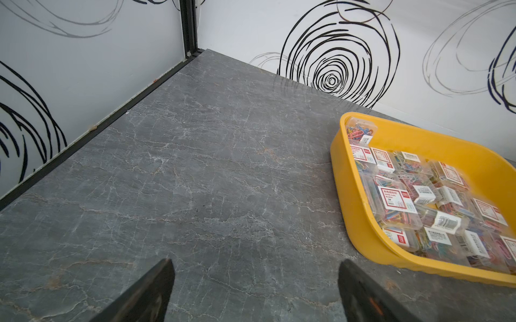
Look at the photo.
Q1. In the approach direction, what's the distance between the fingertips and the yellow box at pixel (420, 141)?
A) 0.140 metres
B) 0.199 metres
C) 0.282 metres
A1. C

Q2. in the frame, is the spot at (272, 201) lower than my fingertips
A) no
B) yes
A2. A

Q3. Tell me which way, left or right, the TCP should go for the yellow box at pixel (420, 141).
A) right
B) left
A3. A

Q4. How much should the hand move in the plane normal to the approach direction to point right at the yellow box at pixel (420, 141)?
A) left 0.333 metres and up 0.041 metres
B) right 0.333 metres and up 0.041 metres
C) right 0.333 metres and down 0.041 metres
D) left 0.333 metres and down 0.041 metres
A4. C

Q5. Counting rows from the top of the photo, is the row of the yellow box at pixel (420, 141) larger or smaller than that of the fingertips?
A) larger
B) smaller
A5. B

